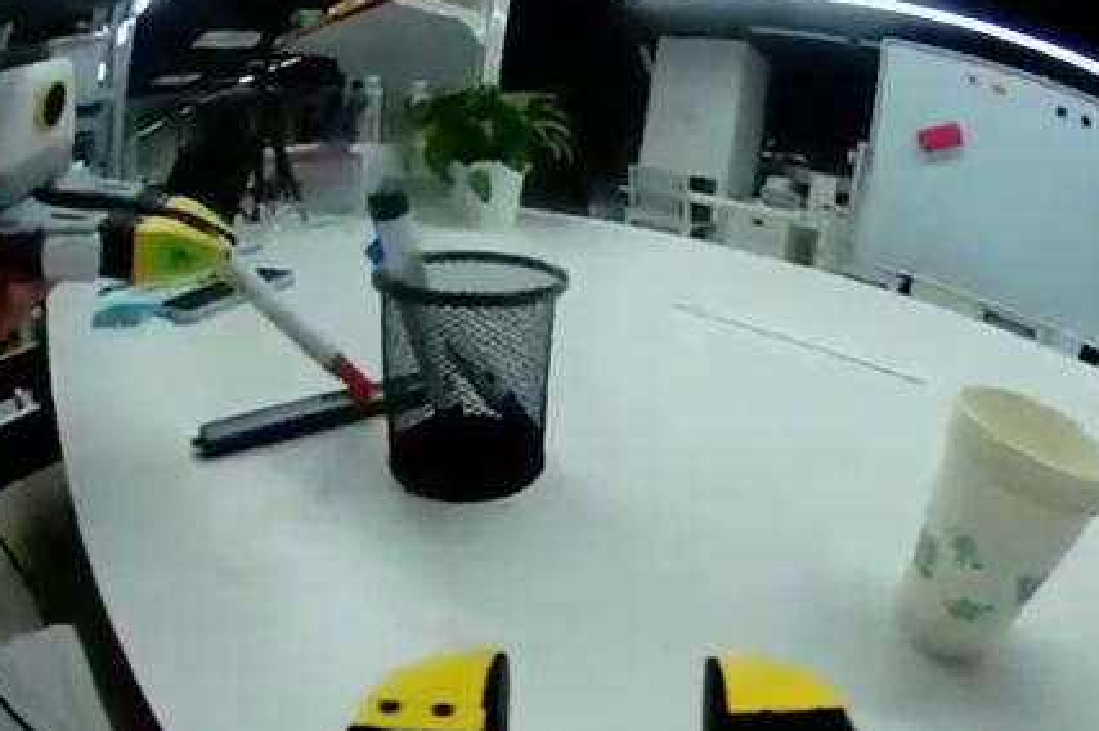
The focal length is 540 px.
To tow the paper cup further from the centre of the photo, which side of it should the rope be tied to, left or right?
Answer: Right
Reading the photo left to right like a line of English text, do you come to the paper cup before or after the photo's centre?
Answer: After
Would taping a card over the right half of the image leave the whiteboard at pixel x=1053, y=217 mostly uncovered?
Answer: No
